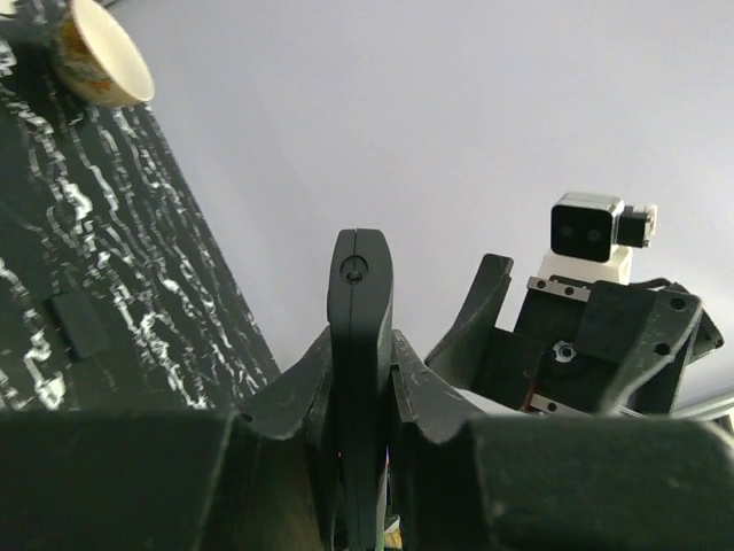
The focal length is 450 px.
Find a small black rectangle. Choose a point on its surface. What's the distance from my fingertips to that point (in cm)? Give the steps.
Where the fingertips would meet: at (362, 337), depth ≈ 14.9 cm
Small black rectangle: at (72, 309), depth ≈ 37.5 cm
Ahead = object depth − fingertip depth = 37.5 − 14.9 = 22.6 cm
Right of the fingertips ≈ -24.9 cm
Down from the fingertips ≈ 0.6 cm
Distance = √(ahead² + right² + down²) = √(22.6² + (-24.9)² + 0.6²) = 33.6 cm
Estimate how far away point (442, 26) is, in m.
0.687
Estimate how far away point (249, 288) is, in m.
0.778
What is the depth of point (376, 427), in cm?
9.9
